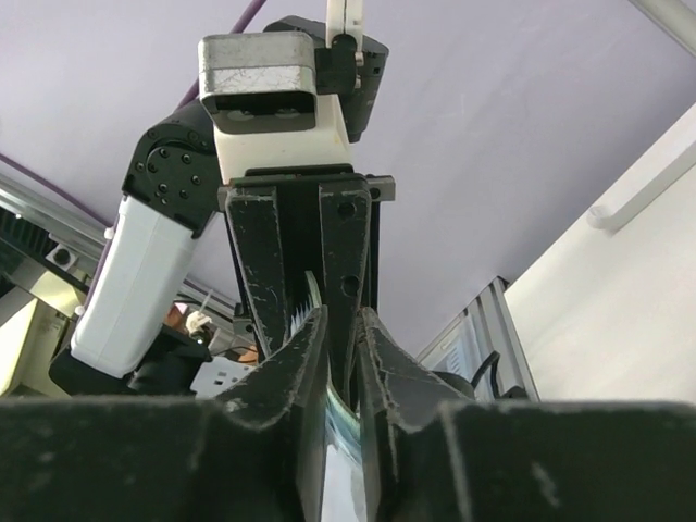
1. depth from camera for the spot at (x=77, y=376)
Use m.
about 0.387m
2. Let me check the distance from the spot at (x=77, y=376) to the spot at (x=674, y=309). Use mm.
about 512mm
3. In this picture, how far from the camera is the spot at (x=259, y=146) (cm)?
about 20.6cm
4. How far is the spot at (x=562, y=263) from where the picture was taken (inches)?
about 22.8in
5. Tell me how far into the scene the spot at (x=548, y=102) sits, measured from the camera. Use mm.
about 571mm
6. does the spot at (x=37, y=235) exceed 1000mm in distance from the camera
no
